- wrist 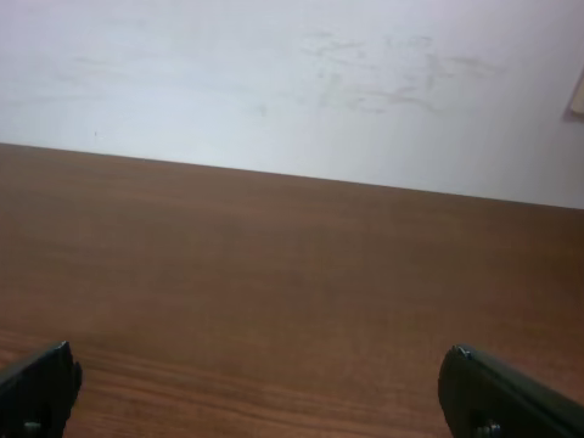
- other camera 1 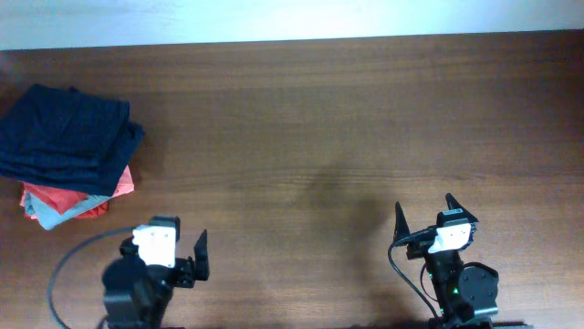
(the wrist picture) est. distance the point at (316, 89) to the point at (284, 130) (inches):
3.0
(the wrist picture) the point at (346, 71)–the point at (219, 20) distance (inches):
7.4
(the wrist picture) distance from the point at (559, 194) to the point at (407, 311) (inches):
16.0
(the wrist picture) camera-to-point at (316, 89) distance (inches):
22.4
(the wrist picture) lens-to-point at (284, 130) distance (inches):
23.6
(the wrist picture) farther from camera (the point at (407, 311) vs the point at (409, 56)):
point at (409, 56)
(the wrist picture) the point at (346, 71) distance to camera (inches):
21.9
